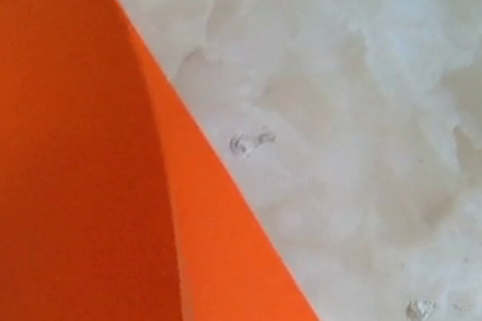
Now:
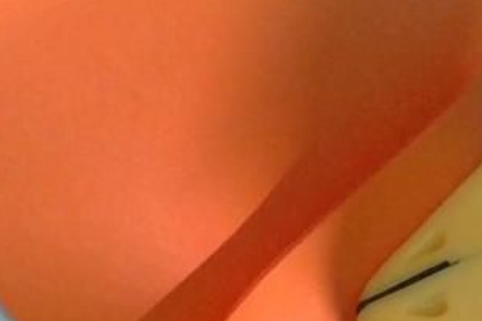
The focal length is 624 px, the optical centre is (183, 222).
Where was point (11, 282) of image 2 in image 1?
out of view
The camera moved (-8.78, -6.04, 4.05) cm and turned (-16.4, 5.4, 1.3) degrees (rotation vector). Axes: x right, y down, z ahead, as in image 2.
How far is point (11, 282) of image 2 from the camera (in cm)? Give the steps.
Match in image 1: out of view, so can't triangulate
Estimated depth ≈ 8.5 cm
